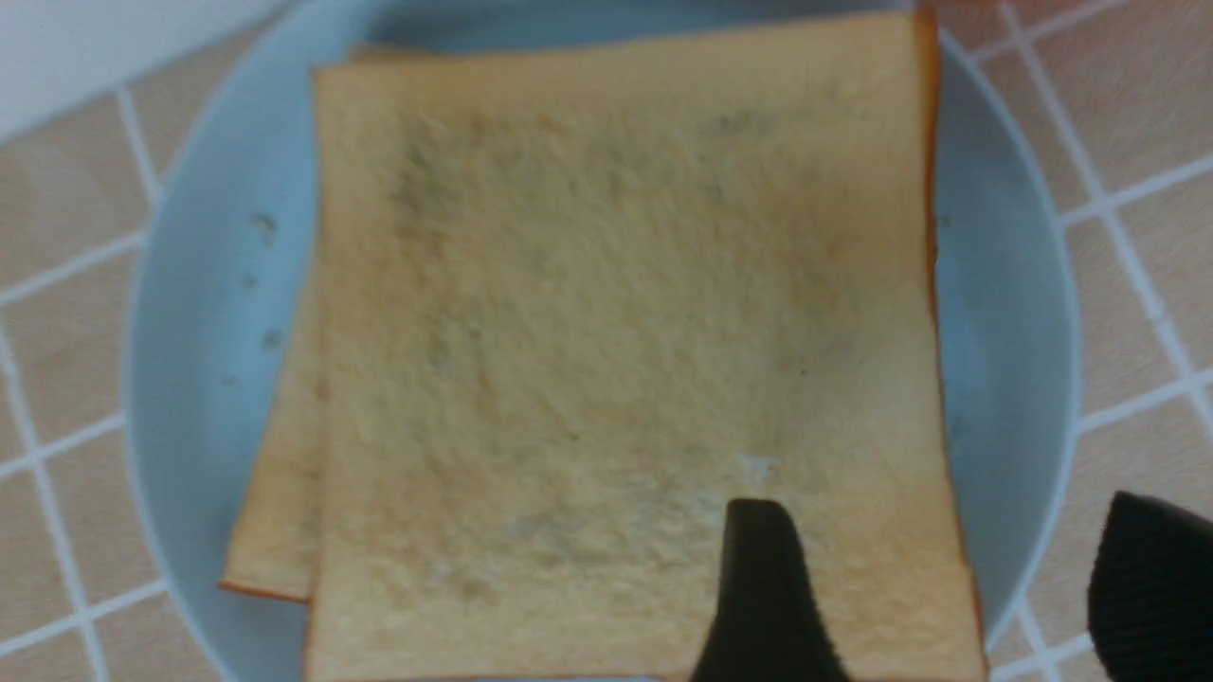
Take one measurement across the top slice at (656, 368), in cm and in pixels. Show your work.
True span ~ 12.3 cm
Endpoints: (276, 399), (937, 346)
Span in the image = sqrt((937 - 276)**2 + (399 - 346)**2) = 663 px
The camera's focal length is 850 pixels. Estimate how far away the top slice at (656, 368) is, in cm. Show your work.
Depth = focal length * true span / span in the image = 850 * 12.3 / 663 = 15.8 cm
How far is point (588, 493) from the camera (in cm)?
15.1
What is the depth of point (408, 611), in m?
0.151
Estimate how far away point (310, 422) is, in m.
0.164
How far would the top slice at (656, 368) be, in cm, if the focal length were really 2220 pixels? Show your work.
Depth = focal length * true span / span in the image = 2220 * 12.3 / 663 = 41.2 cm
